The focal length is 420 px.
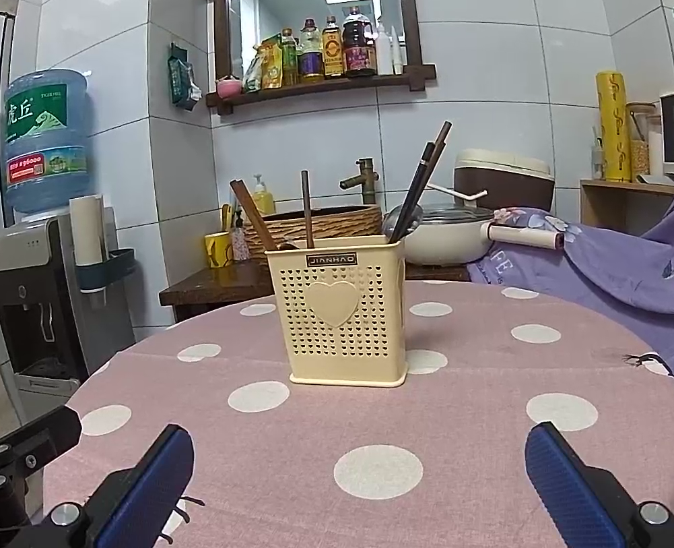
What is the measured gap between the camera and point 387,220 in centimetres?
101.2

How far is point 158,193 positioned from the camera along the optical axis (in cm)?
106.7

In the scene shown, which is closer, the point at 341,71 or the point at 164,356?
the point at 164,356

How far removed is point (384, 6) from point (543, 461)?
59.82 inches

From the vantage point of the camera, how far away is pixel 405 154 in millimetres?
1323

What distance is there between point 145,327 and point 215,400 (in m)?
0.83

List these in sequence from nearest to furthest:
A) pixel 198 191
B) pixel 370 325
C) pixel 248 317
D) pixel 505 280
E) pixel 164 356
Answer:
pixel 370 325
pixel 164 356
pixel 248 317
pixel 505 280
pixel 198 191

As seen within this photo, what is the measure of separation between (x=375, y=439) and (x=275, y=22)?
4.791 ft

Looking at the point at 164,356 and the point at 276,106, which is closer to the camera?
the point at 164,356

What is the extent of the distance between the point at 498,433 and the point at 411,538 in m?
0.14

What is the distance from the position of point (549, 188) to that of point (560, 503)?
117.7 centimetres

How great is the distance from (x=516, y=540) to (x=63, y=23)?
1.64m

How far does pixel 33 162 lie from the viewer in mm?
829

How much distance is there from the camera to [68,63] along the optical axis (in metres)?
0.99

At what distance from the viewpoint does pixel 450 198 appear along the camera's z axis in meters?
1.32

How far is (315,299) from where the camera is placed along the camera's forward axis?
431mm

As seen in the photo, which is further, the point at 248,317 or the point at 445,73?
the point at 445,73

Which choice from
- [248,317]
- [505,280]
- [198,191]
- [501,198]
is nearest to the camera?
[248,317]

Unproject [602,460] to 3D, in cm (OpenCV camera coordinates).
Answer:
(21.0, 14.4, 25.4)

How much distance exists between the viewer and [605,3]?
1045mm

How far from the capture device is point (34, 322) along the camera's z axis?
35.81 inches

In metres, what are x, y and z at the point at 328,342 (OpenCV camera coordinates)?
(-0.009, 0.073, 0.442)

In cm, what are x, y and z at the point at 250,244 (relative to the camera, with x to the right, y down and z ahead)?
(-22.7, -7.9, 106.8)
